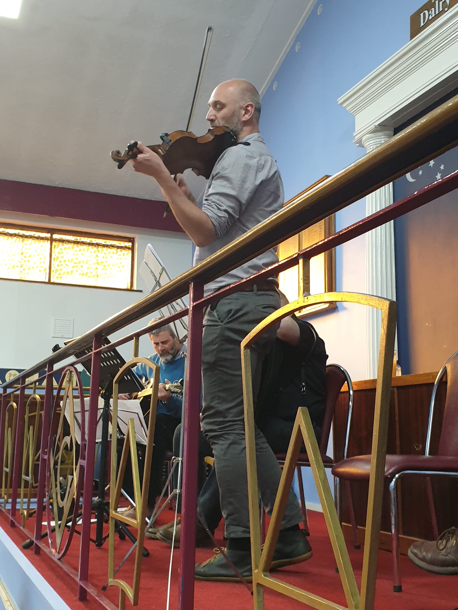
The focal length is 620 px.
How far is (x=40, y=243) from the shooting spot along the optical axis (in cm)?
655

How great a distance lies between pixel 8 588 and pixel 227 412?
1318mm

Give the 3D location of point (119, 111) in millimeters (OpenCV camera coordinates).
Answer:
(-991, -1748, 5551)

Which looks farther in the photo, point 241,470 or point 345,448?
point 345,448

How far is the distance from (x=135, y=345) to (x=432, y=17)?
2724 millimetres

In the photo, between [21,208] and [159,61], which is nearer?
[159,61]

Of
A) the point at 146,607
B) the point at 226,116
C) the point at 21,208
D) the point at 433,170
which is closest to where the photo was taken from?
the point at 146,607

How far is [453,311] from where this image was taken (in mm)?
3064

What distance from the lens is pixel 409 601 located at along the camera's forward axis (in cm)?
138

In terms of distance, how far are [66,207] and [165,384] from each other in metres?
4.03

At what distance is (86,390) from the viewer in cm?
481

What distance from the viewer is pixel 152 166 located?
1426 mm

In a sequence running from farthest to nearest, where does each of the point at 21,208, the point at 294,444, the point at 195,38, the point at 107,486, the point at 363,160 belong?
1. the point at 21,208
2. the point at 195,38
3. the point at 107,486
4. the point at 294,444
5. the point at 363,160

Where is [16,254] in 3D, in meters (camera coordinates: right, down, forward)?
(-2.22, -0.53, 6.43)

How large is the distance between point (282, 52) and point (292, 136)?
0.79 m

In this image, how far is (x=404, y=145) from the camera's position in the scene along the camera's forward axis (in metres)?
0.60

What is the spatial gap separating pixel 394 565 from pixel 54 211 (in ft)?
18.5

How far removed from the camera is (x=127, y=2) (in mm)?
4609

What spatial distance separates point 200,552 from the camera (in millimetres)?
1997

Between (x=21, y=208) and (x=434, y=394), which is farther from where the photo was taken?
(x=21, y=208)

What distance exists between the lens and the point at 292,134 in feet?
15.6

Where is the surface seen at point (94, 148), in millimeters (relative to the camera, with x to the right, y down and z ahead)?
(-1305, -1519, 5949)

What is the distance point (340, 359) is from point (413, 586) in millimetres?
2394
